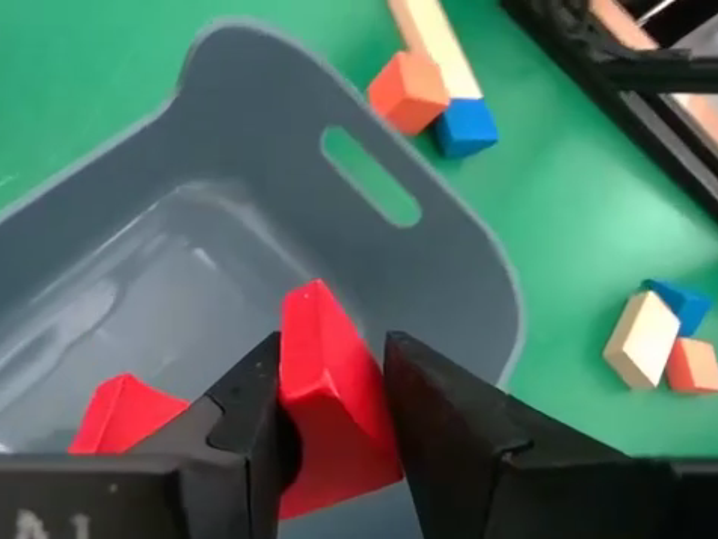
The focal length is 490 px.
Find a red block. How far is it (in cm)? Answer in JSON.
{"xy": [331, 376], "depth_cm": 8.0}
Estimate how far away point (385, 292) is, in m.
0.203
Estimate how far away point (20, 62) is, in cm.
20.5
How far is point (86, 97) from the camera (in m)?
0.212
